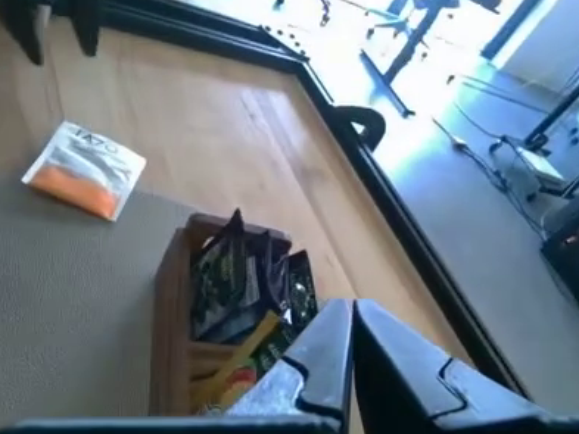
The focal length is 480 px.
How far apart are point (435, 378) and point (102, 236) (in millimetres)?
308

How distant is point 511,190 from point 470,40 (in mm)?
2133

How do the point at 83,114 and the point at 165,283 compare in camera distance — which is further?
the point at 83,114

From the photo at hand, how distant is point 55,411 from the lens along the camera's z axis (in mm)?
245

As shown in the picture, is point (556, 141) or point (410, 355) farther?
point (556, 141)

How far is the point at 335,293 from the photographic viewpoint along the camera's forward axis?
40.5 cm

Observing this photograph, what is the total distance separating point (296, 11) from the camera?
3.403 m

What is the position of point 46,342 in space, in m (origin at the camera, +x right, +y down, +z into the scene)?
(-0.134, 0.069, 0.268)

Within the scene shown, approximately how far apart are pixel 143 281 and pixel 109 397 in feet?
0.274

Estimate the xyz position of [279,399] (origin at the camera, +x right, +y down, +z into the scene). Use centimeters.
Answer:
(-0.1, 2.4, 6.1)

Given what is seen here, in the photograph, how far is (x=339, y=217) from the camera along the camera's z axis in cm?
48.5

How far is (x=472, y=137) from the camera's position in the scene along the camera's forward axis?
3428 mm

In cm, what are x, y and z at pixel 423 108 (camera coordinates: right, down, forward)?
(95.0, -76.8, 335.4)

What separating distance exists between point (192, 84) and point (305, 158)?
145mm

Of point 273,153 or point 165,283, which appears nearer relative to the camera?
point 165,283

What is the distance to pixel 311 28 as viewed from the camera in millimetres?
3349

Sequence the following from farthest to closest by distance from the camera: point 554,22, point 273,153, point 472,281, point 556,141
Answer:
point 554,22
point 556,141
point 472,281
point 273,153

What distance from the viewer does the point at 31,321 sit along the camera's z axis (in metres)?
0.272

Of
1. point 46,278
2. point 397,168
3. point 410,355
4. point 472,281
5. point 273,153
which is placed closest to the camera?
point 410,355

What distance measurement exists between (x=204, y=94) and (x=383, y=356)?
485mm

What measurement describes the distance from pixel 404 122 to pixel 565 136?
1429 millimetres

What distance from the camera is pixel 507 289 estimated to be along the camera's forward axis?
2.225 meters

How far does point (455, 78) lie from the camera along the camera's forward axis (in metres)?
4.093
